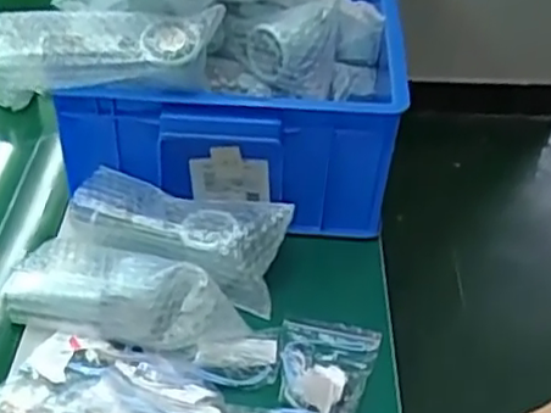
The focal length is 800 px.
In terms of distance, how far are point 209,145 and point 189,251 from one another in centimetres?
10.7

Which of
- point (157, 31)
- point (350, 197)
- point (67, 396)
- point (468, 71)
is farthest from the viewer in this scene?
point (468, 71)

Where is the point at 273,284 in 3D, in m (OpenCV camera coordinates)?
(-0.003, 0.084, 0.867)

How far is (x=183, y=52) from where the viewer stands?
2.375ft

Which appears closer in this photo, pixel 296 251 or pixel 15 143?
pixel 296 251

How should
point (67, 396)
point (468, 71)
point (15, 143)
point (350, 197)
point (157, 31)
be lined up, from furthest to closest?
point (468, 71) → point (15, 143) → point (350, 197) → point (157, 31) → point (67, 396)

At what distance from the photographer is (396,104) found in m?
0.729

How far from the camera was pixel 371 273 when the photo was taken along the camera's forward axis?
86.6 cm

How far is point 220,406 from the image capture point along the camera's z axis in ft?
2.129

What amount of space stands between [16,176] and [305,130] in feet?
1.733

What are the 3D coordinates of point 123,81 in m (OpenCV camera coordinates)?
(-0.140, -0.116, 0.730)

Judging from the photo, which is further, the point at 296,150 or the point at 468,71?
the point at 468,71

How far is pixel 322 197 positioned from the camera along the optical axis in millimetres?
815

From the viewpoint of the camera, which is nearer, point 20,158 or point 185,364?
point 185,364

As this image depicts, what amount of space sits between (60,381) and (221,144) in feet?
0.880

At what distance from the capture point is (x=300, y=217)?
2.728 ft

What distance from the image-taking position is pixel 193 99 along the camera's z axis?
29.13 inches

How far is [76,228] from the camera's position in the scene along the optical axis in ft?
2.530

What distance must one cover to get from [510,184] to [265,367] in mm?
1582

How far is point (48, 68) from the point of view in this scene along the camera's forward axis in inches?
27.85

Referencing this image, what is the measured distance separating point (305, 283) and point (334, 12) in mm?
284

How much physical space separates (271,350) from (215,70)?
28.6 centimetres

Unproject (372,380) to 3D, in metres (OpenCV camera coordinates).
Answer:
(0.083, 0.151, 0.700)
